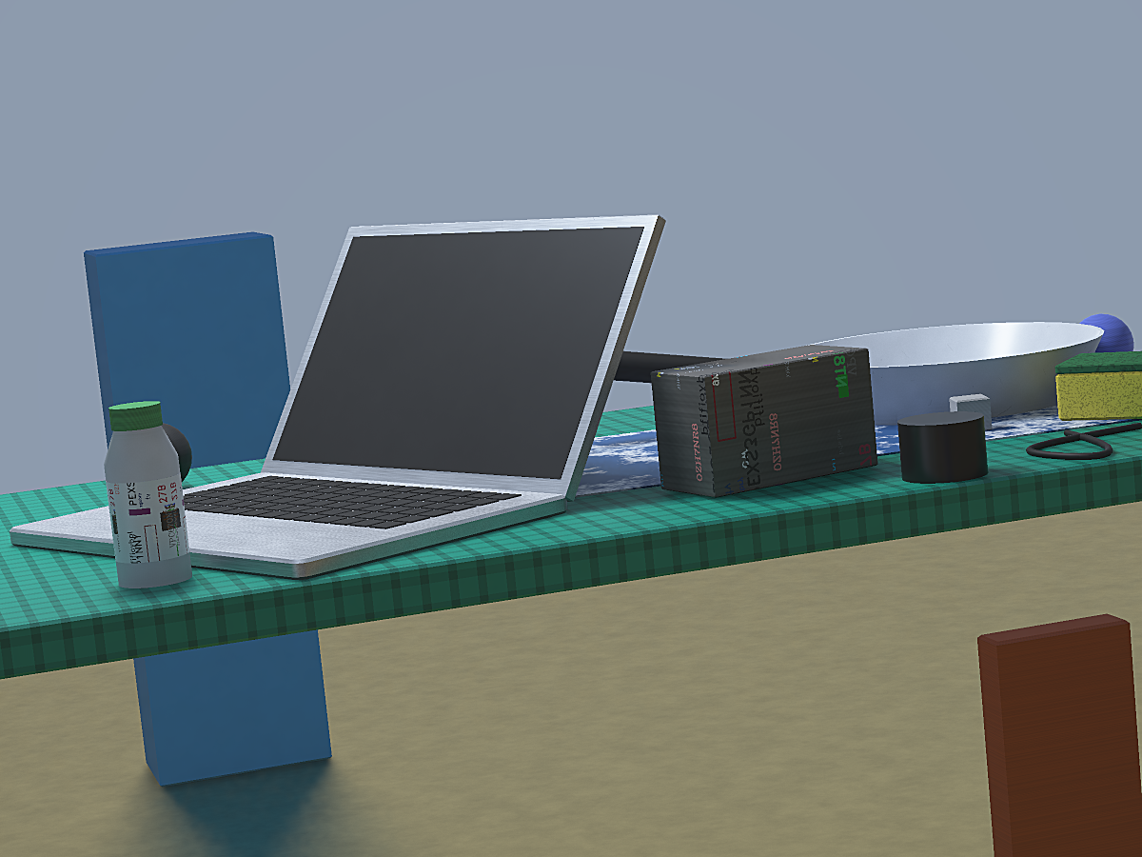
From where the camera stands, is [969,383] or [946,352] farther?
[946,352]

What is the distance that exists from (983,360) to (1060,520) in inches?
186.01

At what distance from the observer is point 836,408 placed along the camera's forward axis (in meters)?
1.670

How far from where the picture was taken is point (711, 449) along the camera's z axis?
162.2 centimetres

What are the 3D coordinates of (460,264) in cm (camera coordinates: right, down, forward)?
(-7.6, -11.3, 180.0)

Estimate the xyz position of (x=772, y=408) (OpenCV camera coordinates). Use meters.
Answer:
(0.127, -0.013, 1.644)

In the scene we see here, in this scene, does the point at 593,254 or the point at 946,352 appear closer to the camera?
the point at 593,254

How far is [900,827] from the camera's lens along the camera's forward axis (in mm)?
4058

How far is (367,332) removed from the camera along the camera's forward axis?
184.1 centimetres

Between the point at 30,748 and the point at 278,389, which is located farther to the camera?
the point at 30,748

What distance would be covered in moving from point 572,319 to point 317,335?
262mm

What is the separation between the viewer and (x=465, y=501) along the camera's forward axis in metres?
1.637

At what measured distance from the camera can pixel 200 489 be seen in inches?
71.08

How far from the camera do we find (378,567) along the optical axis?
4.963ft

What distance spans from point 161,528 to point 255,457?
3.229m

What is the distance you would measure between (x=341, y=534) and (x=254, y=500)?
0.584ft

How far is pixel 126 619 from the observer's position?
1.459m
